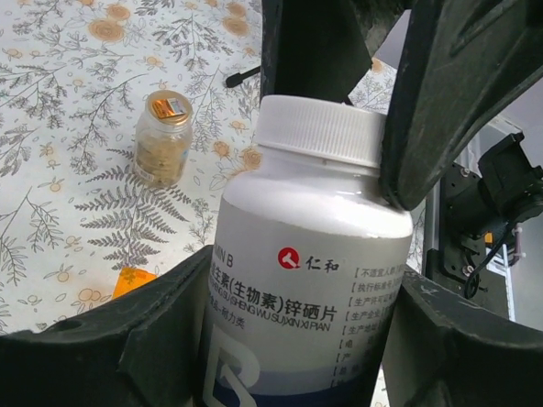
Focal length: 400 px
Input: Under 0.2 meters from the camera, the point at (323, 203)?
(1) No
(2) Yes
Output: (2)
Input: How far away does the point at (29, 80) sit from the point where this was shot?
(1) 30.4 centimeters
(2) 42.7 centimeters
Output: (2)
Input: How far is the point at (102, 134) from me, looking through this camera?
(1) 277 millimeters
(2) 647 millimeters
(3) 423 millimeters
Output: (3)
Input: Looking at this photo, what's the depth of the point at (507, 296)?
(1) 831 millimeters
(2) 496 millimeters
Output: (2)
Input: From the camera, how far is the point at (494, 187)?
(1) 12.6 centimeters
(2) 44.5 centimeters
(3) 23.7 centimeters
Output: (2)
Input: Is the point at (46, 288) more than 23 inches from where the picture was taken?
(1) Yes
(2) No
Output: (2)
